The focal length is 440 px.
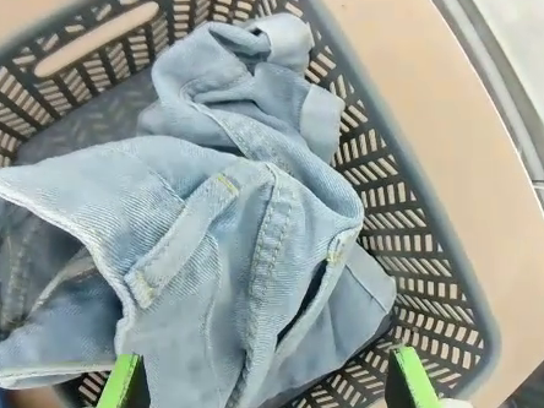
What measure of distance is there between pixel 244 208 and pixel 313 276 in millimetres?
53

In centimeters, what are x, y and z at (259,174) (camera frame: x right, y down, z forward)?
(-0.5, -1.1, 17.2)

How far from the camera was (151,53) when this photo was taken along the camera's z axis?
299mm

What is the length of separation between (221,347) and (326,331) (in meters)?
0.16

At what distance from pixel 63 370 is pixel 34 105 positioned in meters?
0.19

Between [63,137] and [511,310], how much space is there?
1.427 ft

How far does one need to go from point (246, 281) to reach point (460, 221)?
0.886 ft

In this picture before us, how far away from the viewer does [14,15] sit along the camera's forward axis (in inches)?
11.82

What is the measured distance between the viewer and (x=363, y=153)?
26.9cm

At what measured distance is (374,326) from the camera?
1.043ft

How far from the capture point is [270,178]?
0.18m

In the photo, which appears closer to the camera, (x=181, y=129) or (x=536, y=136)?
(x=181, y=129)

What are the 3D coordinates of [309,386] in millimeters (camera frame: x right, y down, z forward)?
(31, 147, 336)

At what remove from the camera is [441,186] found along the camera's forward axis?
378 millimetres

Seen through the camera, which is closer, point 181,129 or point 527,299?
point 181,129

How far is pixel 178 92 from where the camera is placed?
8.90 inches

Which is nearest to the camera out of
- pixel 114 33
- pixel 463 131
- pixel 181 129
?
pixel 181 129

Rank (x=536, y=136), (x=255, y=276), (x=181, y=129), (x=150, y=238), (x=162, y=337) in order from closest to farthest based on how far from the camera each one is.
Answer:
1. (x=150, y=238)
2. (x=162, y=337)
3. (x=255, y=276)
4. (x=181, y=129)
5. (x=536, y=136)

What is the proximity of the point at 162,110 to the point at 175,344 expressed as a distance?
0.12m

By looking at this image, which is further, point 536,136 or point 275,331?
point 536,136

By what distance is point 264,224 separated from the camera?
178 mm

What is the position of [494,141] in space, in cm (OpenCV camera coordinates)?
(21.8, -6.2, 39.5)

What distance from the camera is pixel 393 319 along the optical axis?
352 mm
